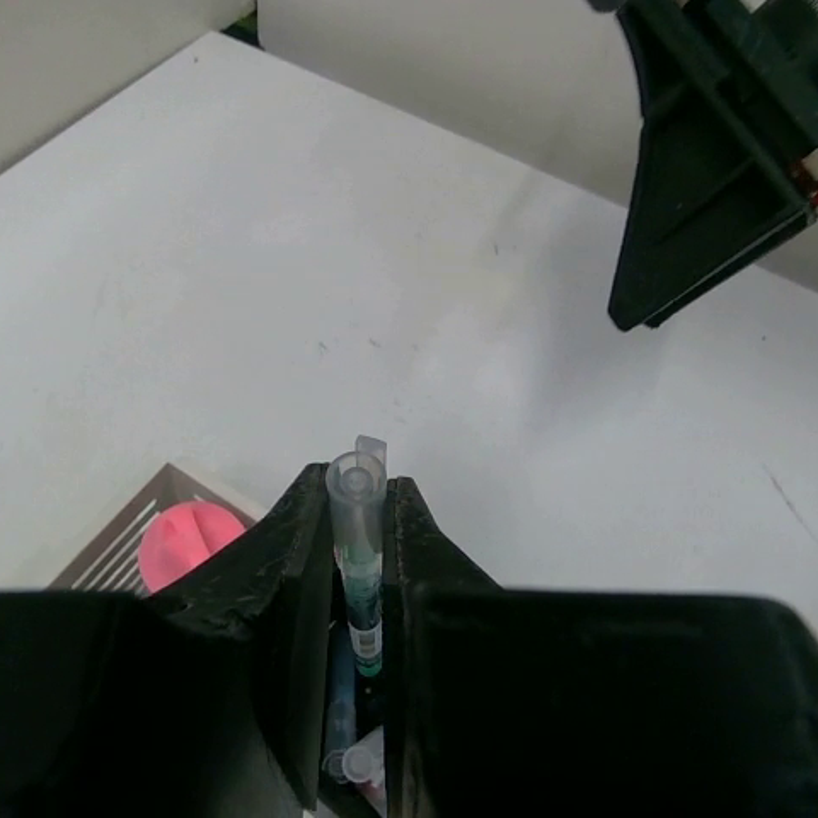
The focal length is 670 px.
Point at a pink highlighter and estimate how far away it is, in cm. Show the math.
Location: (186, 542)
Edge pixels: (139, 567), (224, 507)
Apparent size = sqrt((224 - 139)^2 + (567 - 507)^2) = 104 px
Physical size: about 3.8 cm
Distance = focal length * physical size / apparent size = 670 * 3.8 / 104 = 24.5 cm
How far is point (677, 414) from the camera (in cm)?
48.3
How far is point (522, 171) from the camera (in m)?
0.612
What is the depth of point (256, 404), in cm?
43.8
